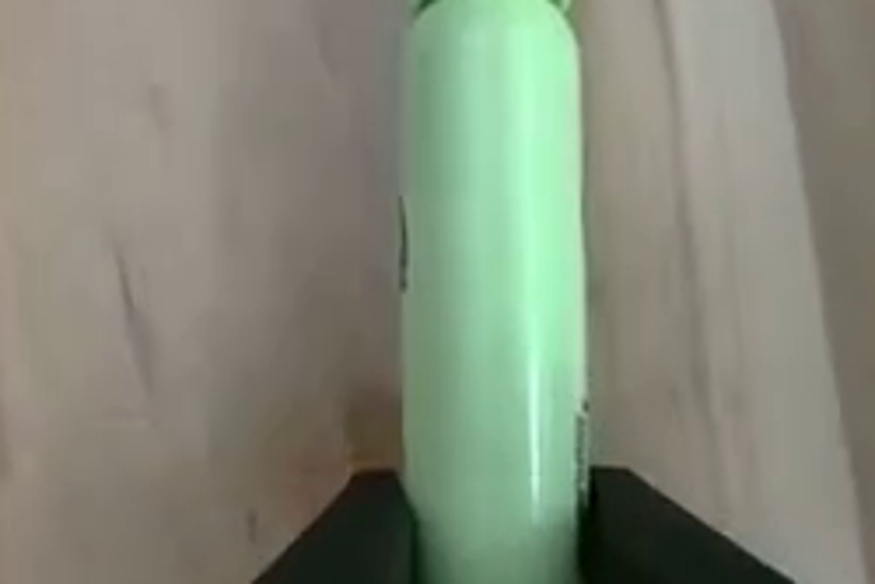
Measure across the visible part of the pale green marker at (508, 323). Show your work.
Physical size: about 1.5 cm
Edge pixels: (404, 323), (582, 323)
Apparent size = 582 - 404 = 178 px
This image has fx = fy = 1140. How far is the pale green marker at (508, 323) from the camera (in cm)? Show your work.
Depth = focal length * physical size / apparent size = 1140 * 1.5 / 178 = 9.6 cm
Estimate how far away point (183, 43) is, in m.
0.122
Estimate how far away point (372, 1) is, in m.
0.118
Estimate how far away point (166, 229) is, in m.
0.122
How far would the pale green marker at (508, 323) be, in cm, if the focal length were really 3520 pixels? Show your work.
Depth = focal length * physical size / apparent size = 3520 * 1.5 / 178 = 29.7 cm
